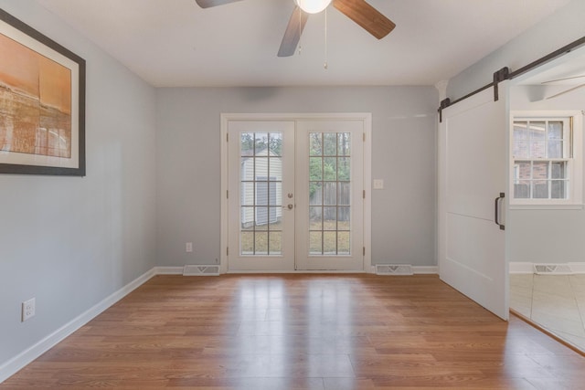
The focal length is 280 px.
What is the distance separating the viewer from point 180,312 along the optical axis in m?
2.55

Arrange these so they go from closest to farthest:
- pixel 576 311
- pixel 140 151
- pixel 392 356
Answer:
pixel 392 356, pixel 576 311, pixel 140 151

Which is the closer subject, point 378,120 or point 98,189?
point 98,189

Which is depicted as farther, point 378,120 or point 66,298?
point 378,120

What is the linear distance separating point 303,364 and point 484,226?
6.91ft

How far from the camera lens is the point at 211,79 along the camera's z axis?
3328 mm

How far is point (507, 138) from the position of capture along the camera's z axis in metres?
2.34

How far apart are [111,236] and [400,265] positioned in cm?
336

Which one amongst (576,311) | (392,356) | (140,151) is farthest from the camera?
(140,151)

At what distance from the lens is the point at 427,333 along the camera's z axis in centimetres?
218

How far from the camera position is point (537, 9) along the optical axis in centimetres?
201

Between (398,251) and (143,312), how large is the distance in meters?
2.99

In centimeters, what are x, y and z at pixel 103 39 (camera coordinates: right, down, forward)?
(-165, -136, 243)

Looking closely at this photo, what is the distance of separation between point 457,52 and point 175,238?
3.82 metres

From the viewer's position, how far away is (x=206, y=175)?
3.67 m

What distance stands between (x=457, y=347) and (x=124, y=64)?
155 inches

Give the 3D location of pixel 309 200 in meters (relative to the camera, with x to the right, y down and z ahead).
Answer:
(0.22, 0.07, 3.67)

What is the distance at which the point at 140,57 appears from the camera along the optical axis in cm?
275

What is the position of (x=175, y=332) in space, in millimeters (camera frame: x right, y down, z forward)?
(-928, 1091, 2197)

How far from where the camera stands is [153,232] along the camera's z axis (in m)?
3.57

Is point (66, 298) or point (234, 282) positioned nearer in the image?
point (66, 298)

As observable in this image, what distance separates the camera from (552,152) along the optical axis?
12.2 feet

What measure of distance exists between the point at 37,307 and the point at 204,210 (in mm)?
1939
